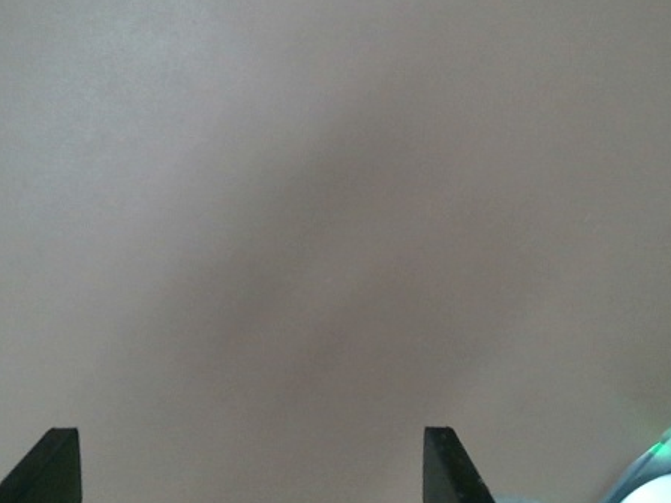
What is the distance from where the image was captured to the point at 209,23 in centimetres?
45.2

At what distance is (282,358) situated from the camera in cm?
53.4

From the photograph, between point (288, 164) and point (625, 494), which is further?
point (625, 494)

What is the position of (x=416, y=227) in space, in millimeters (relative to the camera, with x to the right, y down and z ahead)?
(73, -23, 538)

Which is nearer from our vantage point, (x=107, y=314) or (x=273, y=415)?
(x=107, y=314)

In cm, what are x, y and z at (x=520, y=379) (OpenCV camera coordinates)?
(18.3, 12.6, 60.3)

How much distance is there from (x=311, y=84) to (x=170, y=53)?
0.119 meters

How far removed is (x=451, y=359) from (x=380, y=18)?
1.060 feet

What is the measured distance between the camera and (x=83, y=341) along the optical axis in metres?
0.485

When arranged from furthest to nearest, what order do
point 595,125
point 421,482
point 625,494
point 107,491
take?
point 625,494 > point 421,482 > point 595,125 > point 107,491

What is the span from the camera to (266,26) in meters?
0.464

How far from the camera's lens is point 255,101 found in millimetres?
476

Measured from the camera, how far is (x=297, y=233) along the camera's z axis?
511 millimetres

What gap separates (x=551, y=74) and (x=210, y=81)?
30.9 centimetres

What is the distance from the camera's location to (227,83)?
1.532ft

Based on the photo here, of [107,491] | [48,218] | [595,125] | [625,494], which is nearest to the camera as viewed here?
[48,218]

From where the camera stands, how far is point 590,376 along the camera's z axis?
62.3cm

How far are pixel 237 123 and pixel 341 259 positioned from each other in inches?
5.93

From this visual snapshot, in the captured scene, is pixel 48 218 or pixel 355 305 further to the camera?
pixel 355 305

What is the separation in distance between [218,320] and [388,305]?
156mm

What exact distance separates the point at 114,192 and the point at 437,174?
28.2 cm

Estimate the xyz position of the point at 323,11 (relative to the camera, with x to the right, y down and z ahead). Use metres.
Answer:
(-0.010, -0.200, 0.473)

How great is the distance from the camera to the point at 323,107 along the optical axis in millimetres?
492
